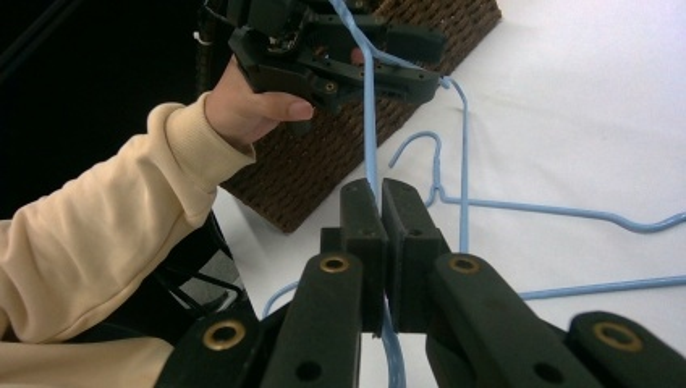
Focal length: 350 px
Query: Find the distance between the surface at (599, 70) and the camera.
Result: 12.1 inches
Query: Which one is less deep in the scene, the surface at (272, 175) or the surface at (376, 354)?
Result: the surface at (376, 354)
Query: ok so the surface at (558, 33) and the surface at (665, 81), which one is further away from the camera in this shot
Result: the surface at (558, 33)
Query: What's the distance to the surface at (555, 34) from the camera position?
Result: 14.2 inches
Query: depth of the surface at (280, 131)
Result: 14.3 inches
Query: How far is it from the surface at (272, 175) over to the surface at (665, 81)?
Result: 13.8 inches
